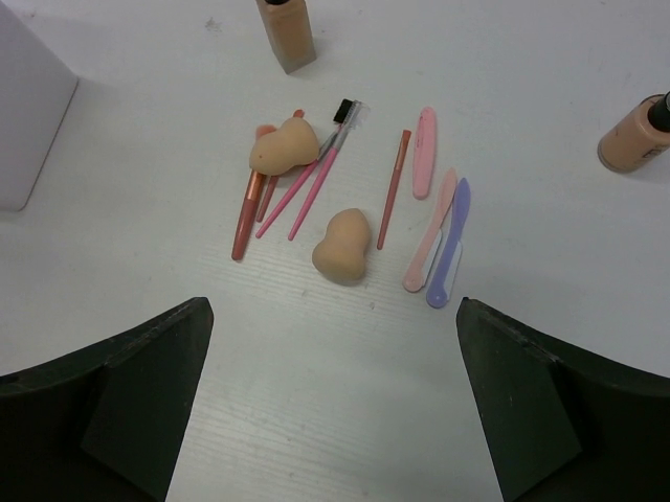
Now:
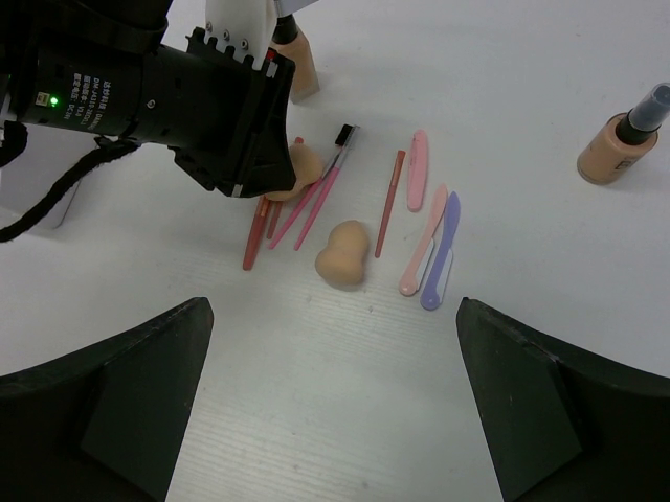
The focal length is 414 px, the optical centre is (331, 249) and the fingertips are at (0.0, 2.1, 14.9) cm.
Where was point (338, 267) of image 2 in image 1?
[337, 261]
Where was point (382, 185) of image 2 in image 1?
[386, 169]
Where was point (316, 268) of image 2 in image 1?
[313, 261]
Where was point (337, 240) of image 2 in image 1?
[336, 230]
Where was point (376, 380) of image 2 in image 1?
[377, 382]
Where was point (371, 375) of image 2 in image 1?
[371, 378]
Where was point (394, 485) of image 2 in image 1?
[394, 492]
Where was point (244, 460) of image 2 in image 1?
[235, 468]
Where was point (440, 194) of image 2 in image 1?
[448, 180]
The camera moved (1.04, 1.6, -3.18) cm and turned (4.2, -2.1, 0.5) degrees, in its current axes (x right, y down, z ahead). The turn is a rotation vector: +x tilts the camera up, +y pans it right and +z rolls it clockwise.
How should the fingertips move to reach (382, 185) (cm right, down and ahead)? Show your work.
Same point in image 1: (386, 169)
Lens distortion: small
Corrected for the turn = (386, 169) rotated by (-4.2, 2.1, -0.5) degrees = (400, 199)
Parallax in x = 400 − 382 = 18 px
Pixels from centre = 400 − 331 = 69 px
Depth = (focal length × move right − pixels from centre × move ahead) / parallax = (414 × 1.04 − 69 × (-3.18)) / 18 = (430.56 − (-219.42)) / 18 = 649.98 / 18 = 36.1 cm
Right of the camera = (x − centre x) × depth / focal length = (382 − 331) × 36.1 / 414 = 4.4 cm
Down from the camera = (y − centre y) × depth / focal length = (185 − 249) × 36.1 / 414 = -5.6 cm
From the fingertips = (right, down, depth) − fingertips = (4.4, -5.6, 36.1) − (0.0, 2.1, 14.9) = (4.4, -7.7, 21.2) cm
Would closing now pinch that exact spot? no
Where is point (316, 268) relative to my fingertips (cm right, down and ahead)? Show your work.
Same point in image 1: (313, 261)
Lens distortion: small
Corrected for the turn = (313, 261) rotated by (-4.2, 2.1, -0.5) degrees = (328, 292)
Parallax in y = 292 − 268 = 24 px
Pixels from centre = 292 − 249 = 43 px
Depth = (focal length × move down − pixels from centre × move ahead) / parallax = (414 × 1.6 − 43 × (-3.18)) / 24 = (662.4 − (-136.74)) / 24 = 799.14 / 24 = 33.3 cm
Right of the camera = (x − centre x) × depth / focal length = (316 − 331) × 33.3 / 414 = -1.2 cm
Down from the camera = (y − centre y) × depth / focal length = (268 − 249) × 33.3 / 414 = 1.5 cm
From the fingertips = (right, down, depth) − fingertips = (-1.2, 1.5, 33.3) − (0.0, 2.1, 14.9) = (-1.2, -0.6, 18.4) cm
Would closing now pinch that exact spot? no
